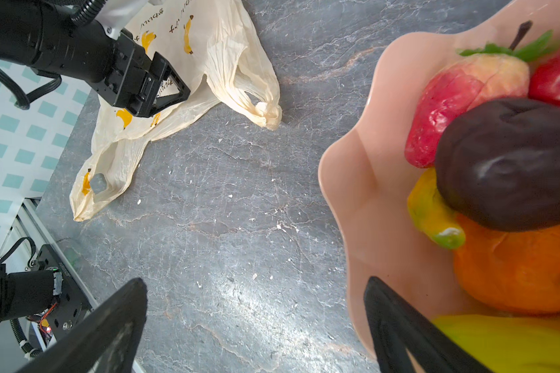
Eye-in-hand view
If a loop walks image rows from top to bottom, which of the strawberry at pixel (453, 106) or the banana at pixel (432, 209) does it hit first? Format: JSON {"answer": "the strawberry"}
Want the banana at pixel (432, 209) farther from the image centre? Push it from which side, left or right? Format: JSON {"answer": "left"}
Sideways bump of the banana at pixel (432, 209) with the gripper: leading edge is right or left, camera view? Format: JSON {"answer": "right"}
